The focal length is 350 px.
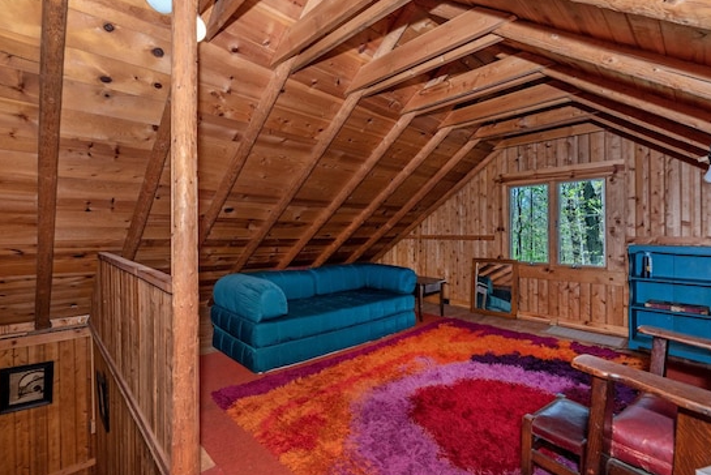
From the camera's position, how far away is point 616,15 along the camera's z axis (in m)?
1.48

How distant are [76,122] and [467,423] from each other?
10.5 feet

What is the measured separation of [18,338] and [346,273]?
3.70 meters

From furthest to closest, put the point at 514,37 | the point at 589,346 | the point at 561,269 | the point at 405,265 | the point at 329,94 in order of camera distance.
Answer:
the point at 405,265, the point at 561,269, the point at 589,346, the point at 329,94, the point at 514,37

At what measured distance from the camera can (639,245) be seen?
12.5ft

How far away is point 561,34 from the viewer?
191 cm

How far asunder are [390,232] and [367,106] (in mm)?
2977

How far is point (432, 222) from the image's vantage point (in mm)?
6002

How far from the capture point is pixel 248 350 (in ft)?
10.2

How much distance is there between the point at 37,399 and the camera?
393cm

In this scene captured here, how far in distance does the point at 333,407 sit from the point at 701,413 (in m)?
1.93

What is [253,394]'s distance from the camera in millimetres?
2634

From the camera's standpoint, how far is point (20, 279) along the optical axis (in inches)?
122

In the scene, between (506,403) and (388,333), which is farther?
(388,333)

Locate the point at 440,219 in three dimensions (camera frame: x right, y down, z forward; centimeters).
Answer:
(145, -31, 589)

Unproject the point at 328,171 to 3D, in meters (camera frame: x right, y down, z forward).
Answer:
(-0.30, -0.73, 3.75)

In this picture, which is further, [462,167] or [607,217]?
[462,167]

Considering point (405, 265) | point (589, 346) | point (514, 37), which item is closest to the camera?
point (514, 37)

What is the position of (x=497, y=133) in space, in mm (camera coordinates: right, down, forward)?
(1754, -1284, 4232)

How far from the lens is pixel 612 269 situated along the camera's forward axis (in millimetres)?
4259

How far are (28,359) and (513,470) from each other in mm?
4862

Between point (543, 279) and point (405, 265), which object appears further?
point (405, 265)

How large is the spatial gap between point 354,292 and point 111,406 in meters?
2.68
